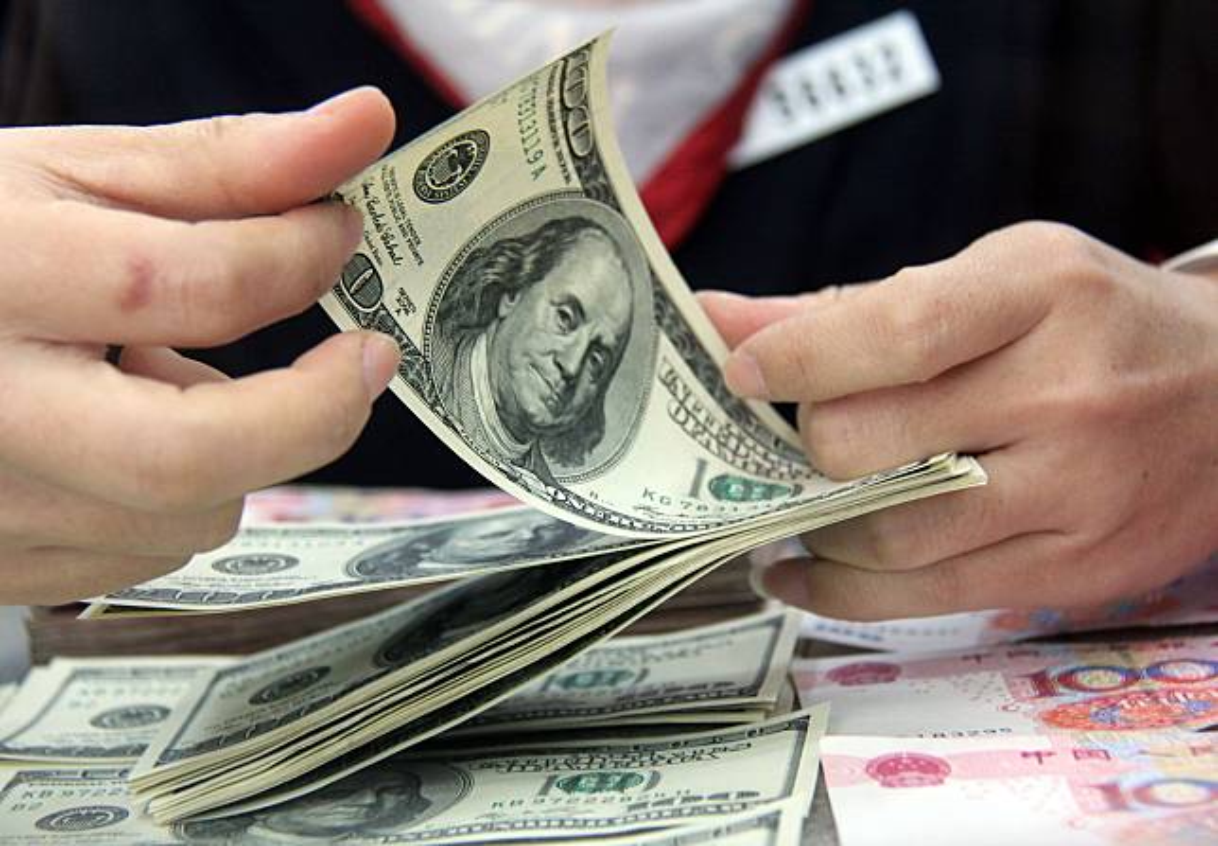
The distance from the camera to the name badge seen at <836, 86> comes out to 550 mm.
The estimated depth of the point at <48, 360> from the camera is 297 mm.
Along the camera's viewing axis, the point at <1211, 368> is 363 mm out.
